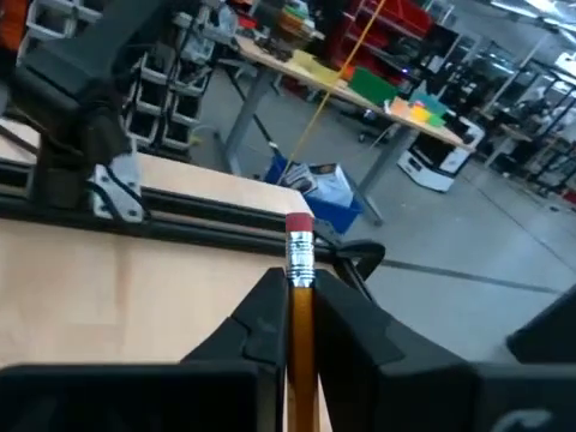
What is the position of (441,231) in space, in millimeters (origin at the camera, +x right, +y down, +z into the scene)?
(1266, 125, 3337)

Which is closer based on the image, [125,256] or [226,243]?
[125,256]

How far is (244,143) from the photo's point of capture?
2.788 m

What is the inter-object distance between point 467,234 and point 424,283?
4.494 feet

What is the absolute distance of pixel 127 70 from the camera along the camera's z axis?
35.9 centimetres

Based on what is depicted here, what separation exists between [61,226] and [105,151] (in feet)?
0.301

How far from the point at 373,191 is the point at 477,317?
129.0 centimetres

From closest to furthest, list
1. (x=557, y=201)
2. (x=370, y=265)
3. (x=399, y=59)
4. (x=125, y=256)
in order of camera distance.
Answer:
1. (x=125, y=256)
2. (x=370, y=265)
3. (x=399, y=59)
4. (x=557, y=201)

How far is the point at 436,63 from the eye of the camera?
13.066 feet

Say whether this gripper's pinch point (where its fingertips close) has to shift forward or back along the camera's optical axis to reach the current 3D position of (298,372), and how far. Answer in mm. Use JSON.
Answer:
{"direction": "back", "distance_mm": 21}

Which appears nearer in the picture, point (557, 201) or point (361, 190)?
point (361, 190)

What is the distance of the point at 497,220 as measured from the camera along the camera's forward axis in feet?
14.458

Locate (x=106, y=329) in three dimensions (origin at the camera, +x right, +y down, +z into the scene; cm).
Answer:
(-15.2, 9.5, 31.2)

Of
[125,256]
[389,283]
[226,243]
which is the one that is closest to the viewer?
[125,256]

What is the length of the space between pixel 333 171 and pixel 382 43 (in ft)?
7.295

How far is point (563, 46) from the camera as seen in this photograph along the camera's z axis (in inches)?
189.15

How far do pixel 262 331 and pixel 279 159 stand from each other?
2.550m

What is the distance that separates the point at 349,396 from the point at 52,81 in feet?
1.121

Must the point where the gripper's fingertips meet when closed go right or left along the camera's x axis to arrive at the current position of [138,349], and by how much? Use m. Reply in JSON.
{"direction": "left", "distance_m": 0.126}

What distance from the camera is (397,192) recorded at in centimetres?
359.3

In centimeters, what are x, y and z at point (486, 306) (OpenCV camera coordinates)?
(128.7, 59.0, 262.2)

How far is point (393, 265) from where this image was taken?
2463 mm

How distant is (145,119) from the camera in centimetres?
183.1

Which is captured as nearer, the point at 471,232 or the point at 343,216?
the point at 343,216

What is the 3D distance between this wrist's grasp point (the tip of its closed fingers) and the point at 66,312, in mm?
277

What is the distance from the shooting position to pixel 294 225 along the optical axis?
0.107m

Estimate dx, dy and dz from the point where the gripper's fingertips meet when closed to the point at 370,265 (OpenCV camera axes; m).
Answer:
(0.119, 0.056, 0.483)
